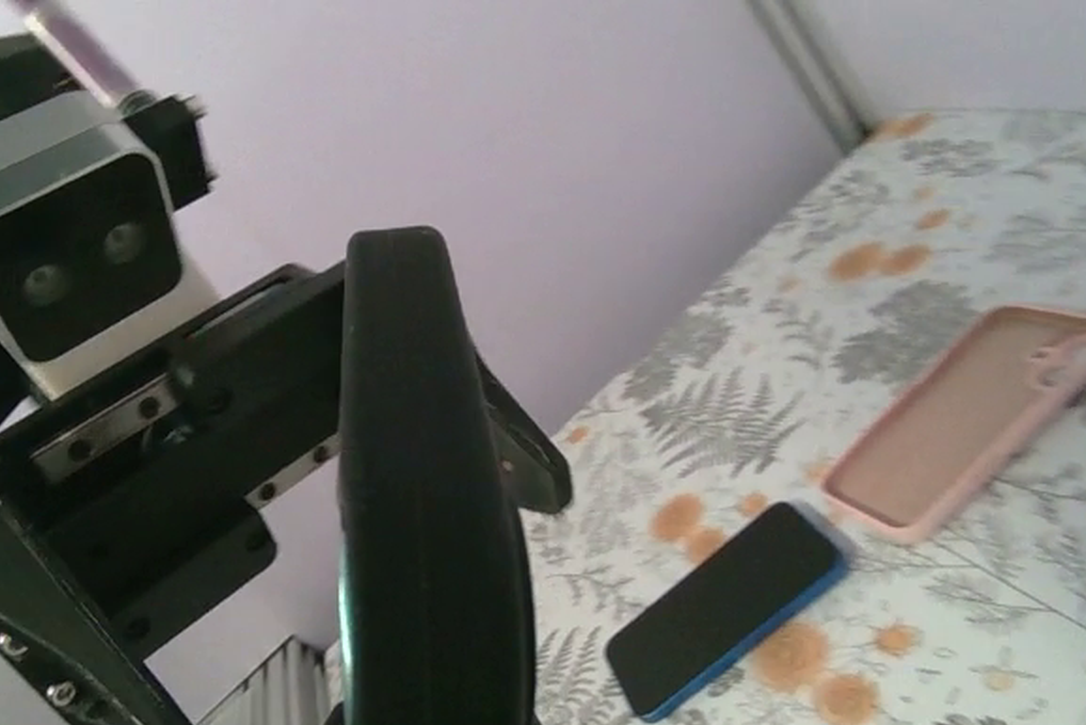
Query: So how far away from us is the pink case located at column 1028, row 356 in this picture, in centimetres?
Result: I'd say 43.1 cm.
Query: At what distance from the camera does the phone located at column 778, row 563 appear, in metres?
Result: About 0.459 m from the camera.
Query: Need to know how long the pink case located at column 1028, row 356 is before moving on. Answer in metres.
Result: I'd say 0.155 m.
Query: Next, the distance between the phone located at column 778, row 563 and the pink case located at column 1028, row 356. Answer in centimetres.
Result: ~17.1 cm
